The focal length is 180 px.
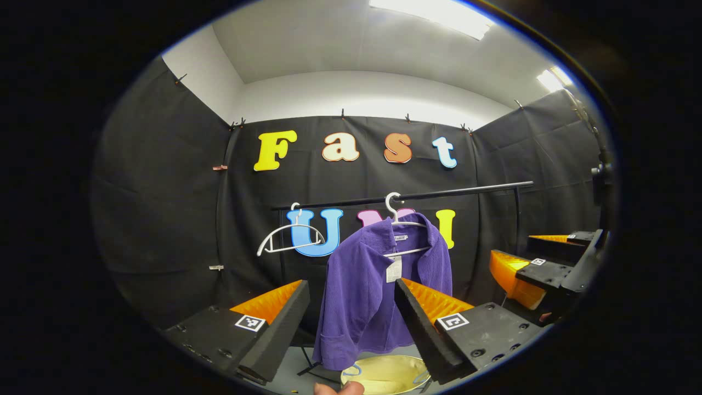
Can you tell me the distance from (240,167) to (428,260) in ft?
3.949

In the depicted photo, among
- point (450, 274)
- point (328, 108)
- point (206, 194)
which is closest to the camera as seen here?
point (450, 274)

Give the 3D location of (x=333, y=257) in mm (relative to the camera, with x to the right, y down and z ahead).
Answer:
(-43, 166, 418)

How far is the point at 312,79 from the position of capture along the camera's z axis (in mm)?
1541

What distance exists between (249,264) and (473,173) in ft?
5.648

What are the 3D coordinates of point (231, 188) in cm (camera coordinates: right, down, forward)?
(-78.9, -8.1, 96.1)

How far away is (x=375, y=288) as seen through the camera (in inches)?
15.60

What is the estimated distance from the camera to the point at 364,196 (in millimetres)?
1040

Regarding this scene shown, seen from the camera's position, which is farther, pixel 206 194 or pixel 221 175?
pixel 221 175

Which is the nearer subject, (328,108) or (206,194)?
(206,194)

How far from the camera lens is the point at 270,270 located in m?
0.912

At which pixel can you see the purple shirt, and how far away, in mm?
[378, 286], 403 mm

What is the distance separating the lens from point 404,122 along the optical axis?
1153 millimetres

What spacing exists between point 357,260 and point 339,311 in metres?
0.173

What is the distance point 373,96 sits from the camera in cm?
147.9

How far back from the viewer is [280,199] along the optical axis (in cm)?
99.2

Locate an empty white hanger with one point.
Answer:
(288, 236)

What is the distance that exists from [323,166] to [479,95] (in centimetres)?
272.2

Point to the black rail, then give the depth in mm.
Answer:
[454,192], 386 mm

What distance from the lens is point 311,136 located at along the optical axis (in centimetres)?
108.2
